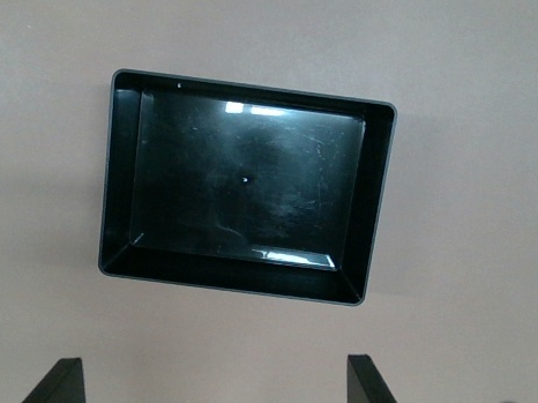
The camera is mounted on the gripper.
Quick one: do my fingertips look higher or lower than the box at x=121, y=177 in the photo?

In the photo, the fingertips appear lower than the box at x=121, y=177.

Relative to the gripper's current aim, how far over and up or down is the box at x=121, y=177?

I'd say 141 mm to the left and 42 mm up.

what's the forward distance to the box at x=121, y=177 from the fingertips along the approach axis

I'd say 407 mm.

